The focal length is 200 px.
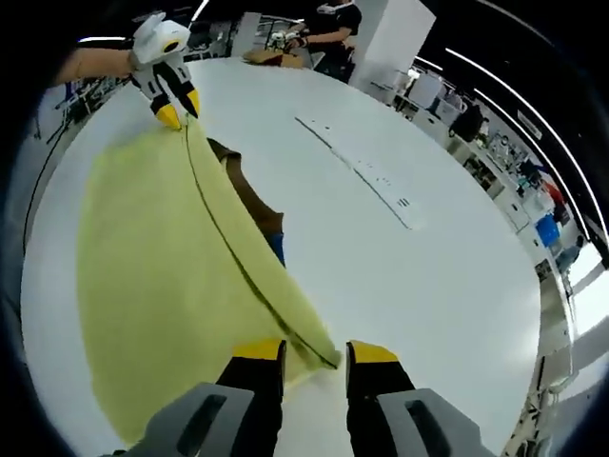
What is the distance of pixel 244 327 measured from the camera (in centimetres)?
12.0

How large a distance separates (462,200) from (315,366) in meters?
0.47

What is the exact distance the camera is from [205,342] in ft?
0.35

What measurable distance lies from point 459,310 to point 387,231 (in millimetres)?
134

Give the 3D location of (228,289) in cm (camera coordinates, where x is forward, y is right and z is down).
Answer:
(13.2, -5.9, 3.0)

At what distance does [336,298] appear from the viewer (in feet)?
0.52

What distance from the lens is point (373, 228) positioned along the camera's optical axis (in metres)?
0.21

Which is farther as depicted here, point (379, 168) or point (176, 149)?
point (379, 168)

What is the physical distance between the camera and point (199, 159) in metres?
0.19

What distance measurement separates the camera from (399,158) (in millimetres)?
356

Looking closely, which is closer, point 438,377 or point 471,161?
point 438,377

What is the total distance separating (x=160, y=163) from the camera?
17.3cm

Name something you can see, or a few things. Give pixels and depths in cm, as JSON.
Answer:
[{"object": "brown template", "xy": [249, 195], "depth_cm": 18.3}, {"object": "white worktop", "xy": [447, 276], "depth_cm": 21.3}]

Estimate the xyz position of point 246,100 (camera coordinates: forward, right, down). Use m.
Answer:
(0.341, -0.146, -0.326)

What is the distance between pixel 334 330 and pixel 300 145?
0.828ft

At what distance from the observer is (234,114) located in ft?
0.94

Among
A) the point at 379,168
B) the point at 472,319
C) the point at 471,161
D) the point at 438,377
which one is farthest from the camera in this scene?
the point at 471,161

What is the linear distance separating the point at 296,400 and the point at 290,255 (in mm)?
114
